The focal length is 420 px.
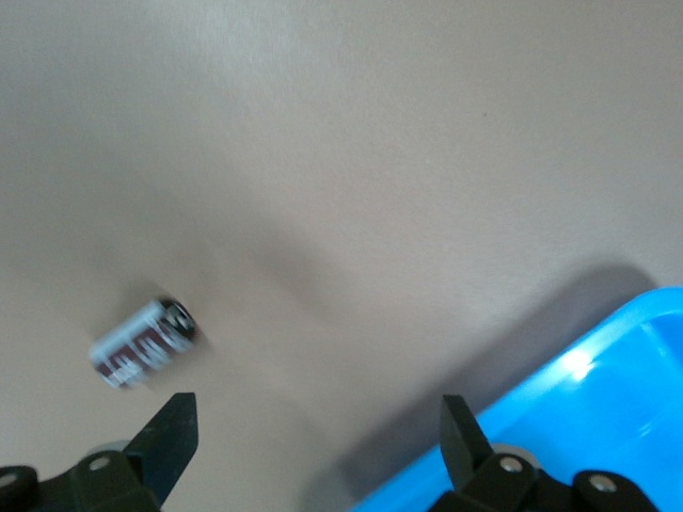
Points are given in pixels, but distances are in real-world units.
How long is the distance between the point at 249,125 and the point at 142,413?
180 millimetres

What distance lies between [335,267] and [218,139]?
0.310ft

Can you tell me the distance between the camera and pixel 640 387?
0.248 meters

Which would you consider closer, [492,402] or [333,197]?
[333,197]

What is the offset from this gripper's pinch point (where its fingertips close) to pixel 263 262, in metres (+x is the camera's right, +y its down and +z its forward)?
(-0.036, -0.061, 0.069)

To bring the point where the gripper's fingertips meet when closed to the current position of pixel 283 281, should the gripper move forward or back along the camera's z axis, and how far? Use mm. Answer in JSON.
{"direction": "forward", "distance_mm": 71}

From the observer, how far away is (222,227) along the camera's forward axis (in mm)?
230

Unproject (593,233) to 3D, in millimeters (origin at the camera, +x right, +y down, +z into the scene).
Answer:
(143, -16, 236)

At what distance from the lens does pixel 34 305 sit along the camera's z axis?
0.234 meters

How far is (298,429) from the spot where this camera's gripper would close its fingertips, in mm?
95

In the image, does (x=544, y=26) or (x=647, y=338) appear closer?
(x=544, y=26)

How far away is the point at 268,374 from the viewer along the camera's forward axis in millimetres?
243

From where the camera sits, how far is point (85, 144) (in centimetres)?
22.1

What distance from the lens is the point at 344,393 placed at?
0.246 meters

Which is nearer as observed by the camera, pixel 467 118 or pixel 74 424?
pixel 467 118

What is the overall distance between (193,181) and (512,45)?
0.613 feet

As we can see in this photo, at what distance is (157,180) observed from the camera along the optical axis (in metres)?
0.225

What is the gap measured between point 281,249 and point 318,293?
33 millimetres

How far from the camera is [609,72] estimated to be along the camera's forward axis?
222mm

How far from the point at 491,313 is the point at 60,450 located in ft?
0.890

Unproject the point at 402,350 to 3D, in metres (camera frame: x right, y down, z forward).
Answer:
(0.034, 0.053, 0.243)

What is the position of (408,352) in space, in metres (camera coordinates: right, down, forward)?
(0.037, 0.054, 0.243)

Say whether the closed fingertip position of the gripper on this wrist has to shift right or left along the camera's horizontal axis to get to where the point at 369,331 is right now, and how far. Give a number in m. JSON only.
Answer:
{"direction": "right", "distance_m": 0.025}

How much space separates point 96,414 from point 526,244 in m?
0.272

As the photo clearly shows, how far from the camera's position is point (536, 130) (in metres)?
0.226
